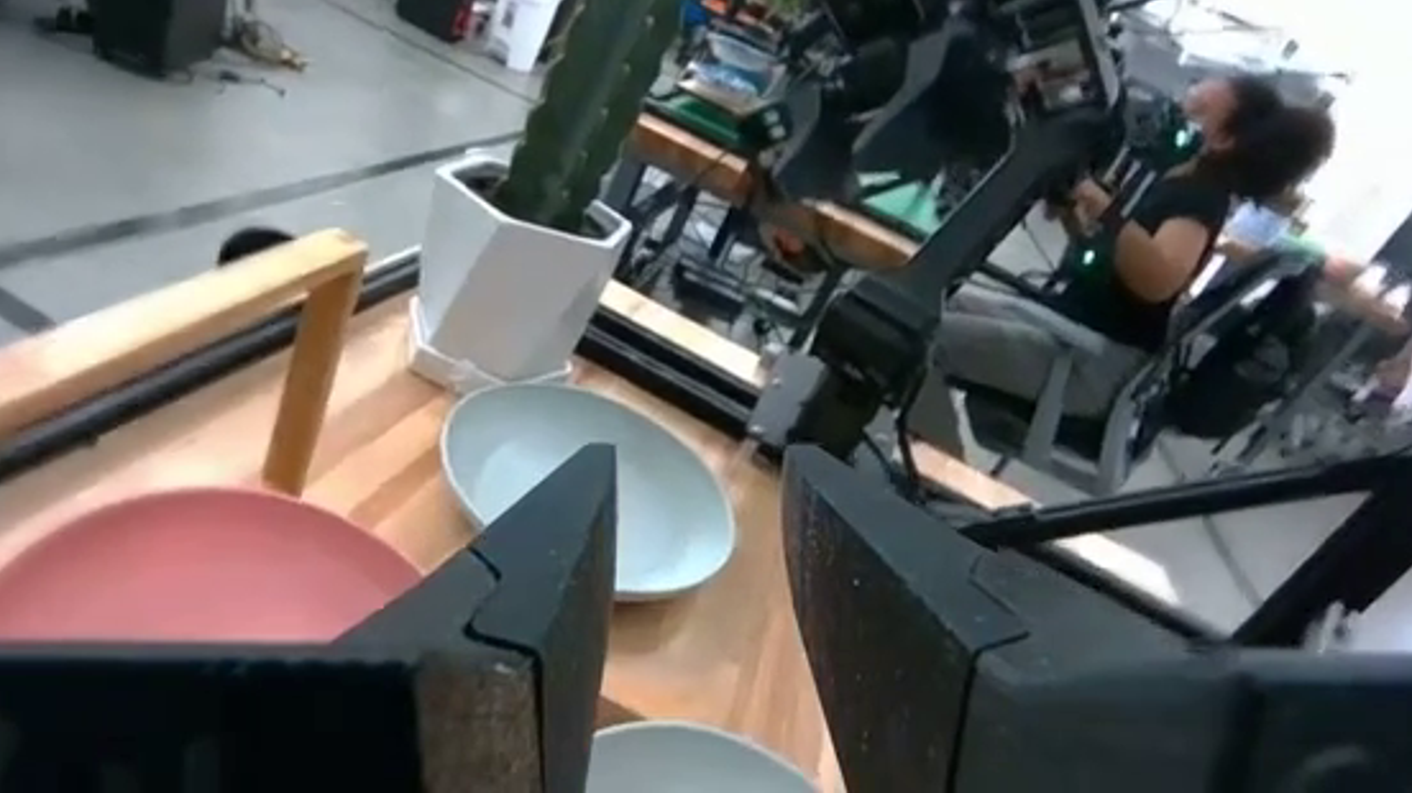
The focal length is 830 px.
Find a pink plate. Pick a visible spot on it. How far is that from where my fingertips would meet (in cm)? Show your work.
Where the fingertips would meet: pixel (711, 483), depth ≈ 11.0 cm
Pink plate: pixel (188, 564), depth ≈ 33.8 cm
Forward = object depth - fingertip depth = 33.8 - 11.0 = 22.8 cm
Right of the fingertips ≈ -19.4 cm
Down from the fingertips ≈ 7.4 cm
Straight-line distance = √(forward² + right² + down²) = √(22.8² + (-19.4)² + 7.4²) = 30.8 cm
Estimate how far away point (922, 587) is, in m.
0.07
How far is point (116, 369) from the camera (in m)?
0.25
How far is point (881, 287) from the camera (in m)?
0.65
